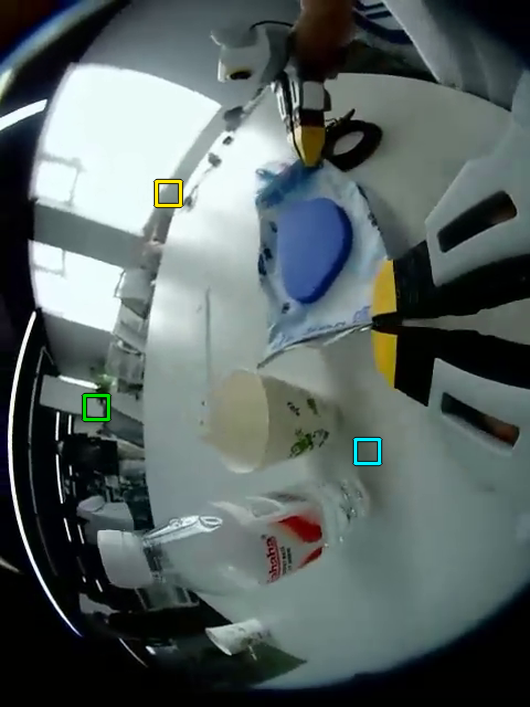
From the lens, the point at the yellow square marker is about 77.6 in away.
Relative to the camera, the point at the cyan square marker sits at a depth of 6.0 in.
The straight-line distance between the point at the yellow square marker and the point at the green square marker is 181.2 in.
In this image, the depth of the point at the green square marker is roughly 153.5 in.
